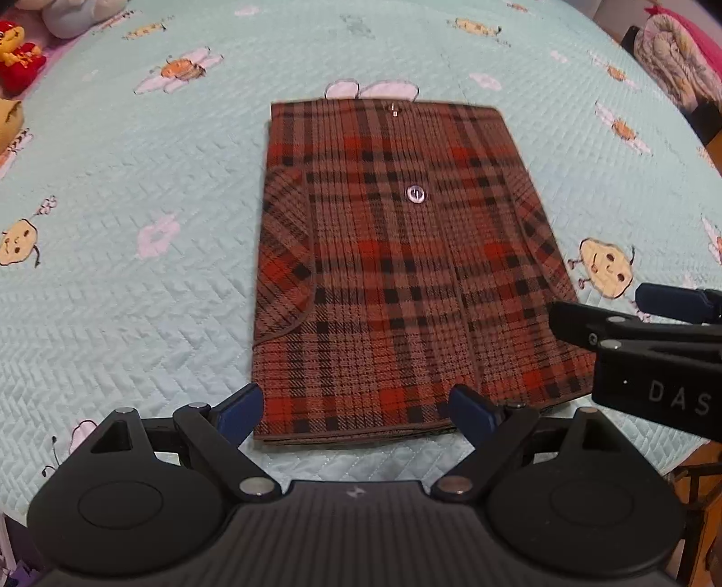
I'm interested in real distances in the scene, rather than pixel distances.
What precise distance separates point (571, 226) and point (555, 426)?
0.316 m

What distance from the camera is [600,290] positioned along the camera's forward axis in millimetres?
282

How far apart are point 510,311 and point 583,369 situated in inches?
3.04

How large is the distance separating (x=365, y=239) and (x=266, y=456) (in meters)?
0.177

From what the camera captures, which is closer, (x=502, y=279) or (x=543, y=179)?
(x=502, y=279)

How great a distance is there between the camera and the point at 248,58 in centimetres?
38.2

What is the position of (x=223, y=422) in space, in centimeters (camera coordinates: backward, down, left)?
(-9.5, 3.6, 4.1)

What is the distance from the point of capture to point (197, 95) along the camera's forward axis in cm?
34.7

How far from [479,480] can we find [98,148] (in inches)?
20.07

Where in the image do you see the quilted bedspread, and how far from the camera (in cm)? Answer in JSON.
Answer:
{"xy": [136, 294], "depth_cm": 25.1}

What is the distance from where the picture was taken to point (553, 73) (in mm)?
448

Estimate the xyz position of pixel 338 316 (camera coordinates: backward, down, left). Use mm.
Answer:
(-228, 6, 12)

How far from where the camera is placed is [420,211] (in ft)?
0.902

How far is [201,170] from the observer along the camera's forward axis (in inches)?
11.86

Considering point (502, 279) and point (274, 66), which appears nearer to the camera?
point (502, 279)

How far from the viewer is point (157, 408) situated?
22.0cm

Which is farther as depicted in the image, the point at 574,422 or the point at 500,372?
the point at 500,372

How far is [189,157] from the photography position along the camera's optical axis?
306 mm
